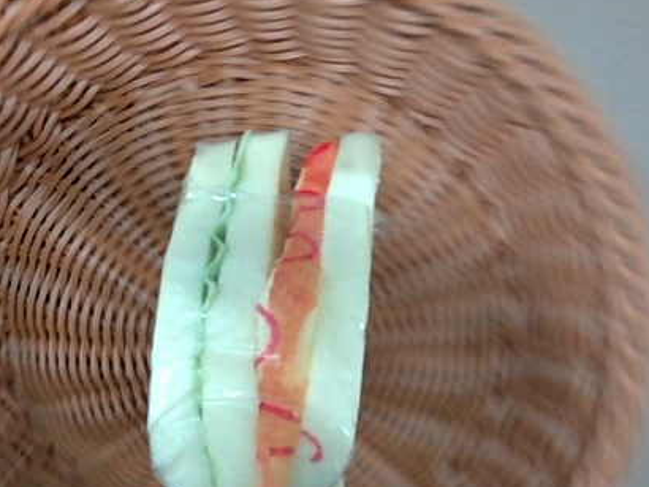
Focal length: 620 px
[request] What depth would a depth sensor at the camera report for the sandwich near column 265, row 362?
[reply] 0.123 meters.
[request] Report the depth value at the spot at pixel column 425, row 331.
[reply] 0.257 meters.
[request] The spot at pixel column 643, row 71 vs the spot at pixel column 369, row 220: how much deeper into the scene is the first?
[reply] 0.106 meters.
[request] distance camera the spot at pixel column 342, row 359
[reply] 0.125 meters.
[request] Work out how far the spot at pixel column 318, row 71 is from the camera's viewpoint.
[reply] 0.233 meters.
